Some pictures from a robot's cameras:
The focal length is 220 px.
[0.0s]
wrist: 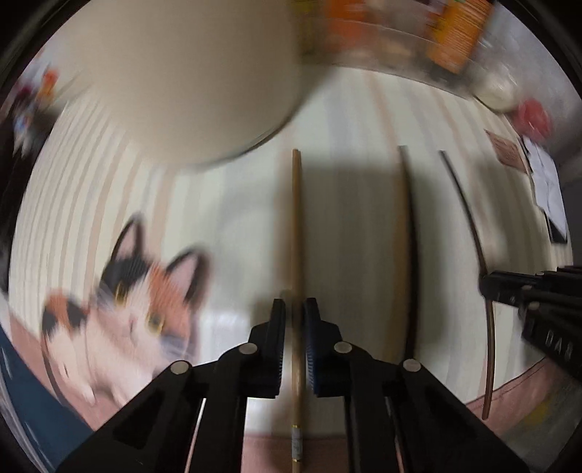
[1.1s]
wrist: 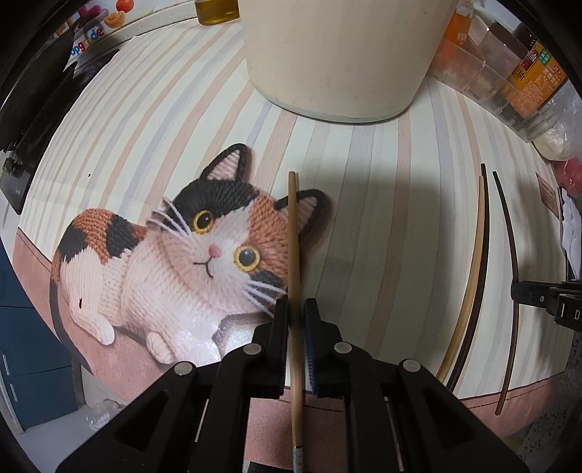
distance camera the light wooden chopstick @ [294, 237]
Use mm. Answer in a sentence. The depth is 135 millimeters.
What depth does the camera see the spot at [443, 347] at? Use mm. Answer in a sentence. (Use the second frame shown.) Its depth is about 121 millimeters.
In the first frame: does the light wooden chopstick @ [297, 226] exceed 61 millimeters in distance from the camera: Yes.
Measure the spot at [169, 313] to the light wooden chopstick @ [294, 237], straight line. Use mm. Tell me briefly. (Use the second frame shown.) About 98 millimeters apart.
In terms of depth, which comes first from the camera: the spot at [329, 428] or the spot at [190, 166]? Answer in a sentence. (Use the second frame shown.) The spot at [329, 428] is nearer the lens.
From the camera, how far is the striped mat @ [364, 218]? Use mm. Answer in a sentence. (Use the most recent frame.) Its depth is about 138 millimeters.
